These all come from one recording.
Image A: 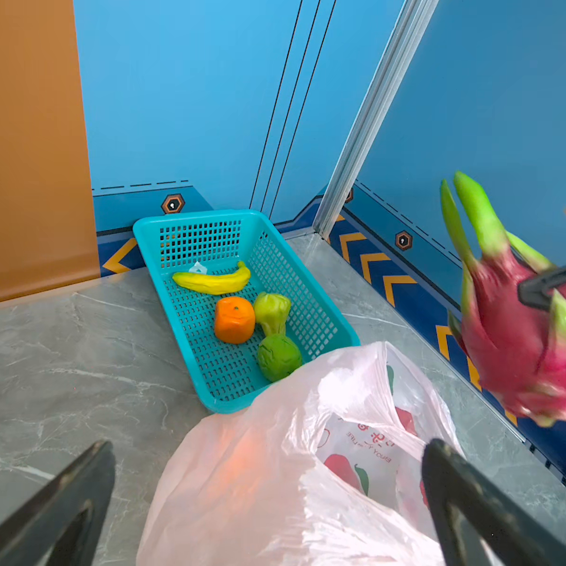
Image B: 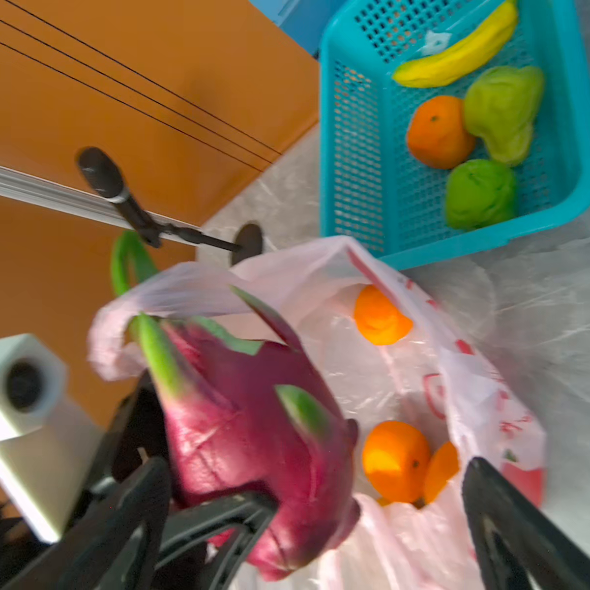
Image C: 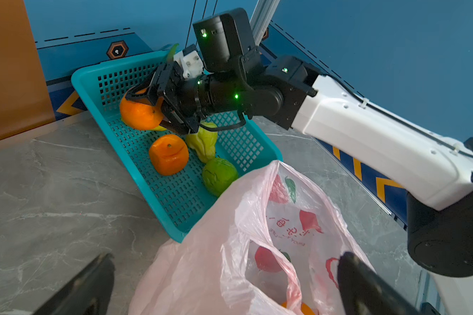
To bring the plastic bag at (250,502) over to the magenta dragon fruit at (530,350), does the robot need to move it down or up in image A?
up

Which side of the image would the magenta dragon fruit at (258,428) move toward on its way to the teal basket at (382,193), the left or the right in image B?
right

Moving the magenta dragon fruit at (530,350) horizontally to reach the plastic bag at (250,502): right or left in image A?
left

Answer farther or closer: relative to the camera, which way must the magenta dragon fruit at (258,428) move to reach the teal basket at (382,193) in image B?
farther

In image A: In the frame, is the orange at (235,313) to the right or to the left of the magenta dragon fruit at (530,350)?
left

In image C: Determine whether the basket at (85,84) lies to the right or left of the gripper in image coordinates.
left

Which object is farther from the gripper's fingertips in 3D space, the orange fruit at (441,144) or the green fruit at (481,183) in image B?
orange fruit

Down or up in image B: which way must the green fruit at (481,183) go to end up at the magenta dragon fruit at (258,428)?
down

